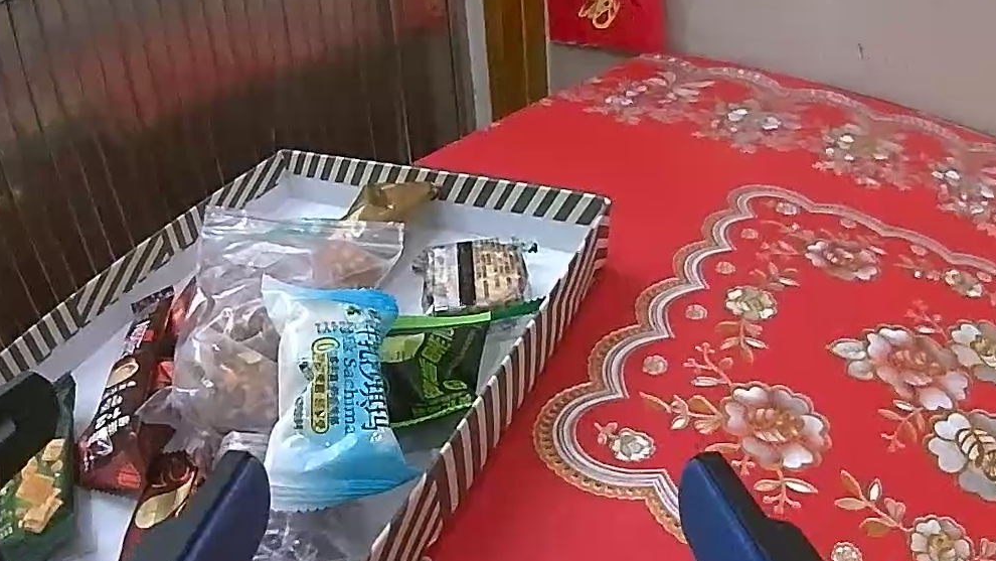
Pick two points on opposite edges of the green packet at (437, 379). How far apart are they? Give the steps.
True size ≈ 4.0 cm
Endpoints: (435, 316), (439, 417)
Size in pixels = √((439 - 435)² + (417 - 316)²) = 101 px
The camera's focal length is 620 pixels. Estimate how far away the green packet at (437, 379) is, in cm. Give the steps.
Distance from the camera = focal length · true size / size in pixels = 620 · 4.0 / 101 = 24.6 cm
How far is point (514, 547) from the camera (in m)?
0.196
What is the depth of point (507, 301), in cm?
26.9
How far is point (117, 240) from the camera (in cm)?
48.8
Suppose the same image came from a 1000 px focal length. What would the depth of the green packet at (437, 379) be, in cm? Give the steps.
Distance from the camera = focal length · true size / size in pixels = 1000 · 4.0 / 101 = 39.6 cm
